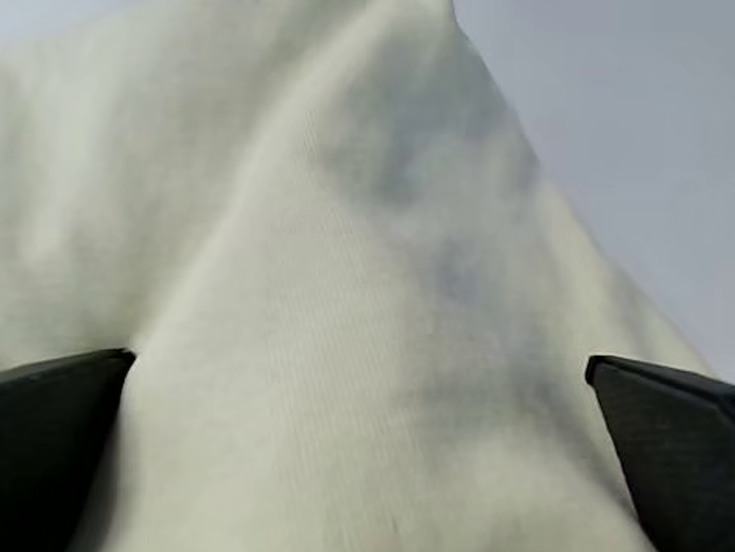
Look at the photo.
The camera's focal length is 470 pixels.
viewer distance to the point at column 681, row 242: 0.15 m
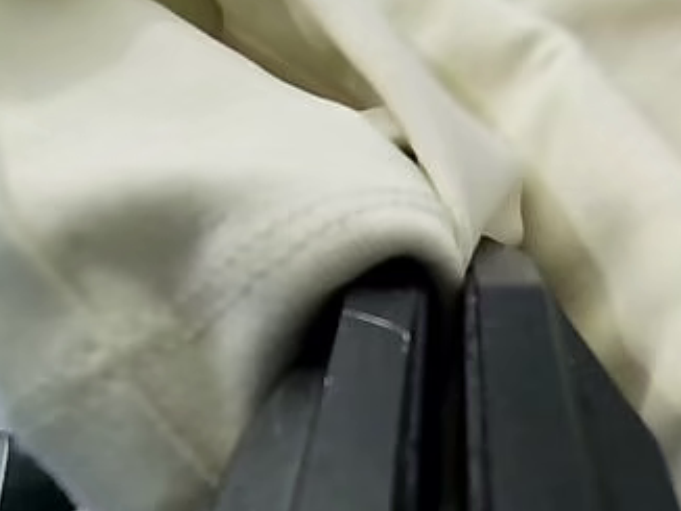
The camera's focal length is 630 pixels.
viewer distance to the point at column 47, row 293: 0.08 m
